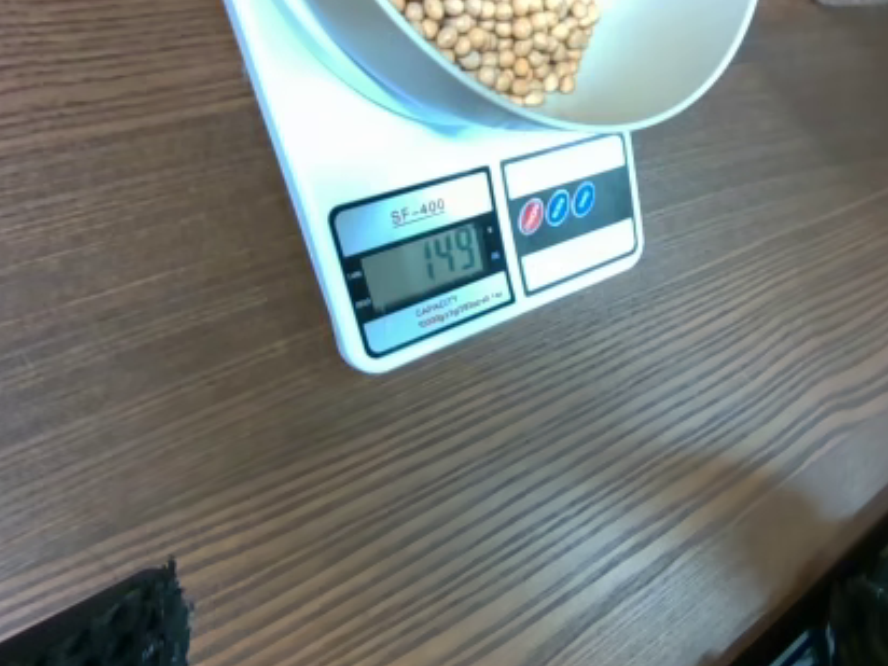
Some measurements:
Is the tool tip left of the display?
No

What's the straight-line gap from fingertip to the scale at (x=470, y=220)? [centimeters]
About 19.4 centimeters

How far does the hand need to go straight ahead to be even with the display? [centimeters]
About 17.9 centimeters

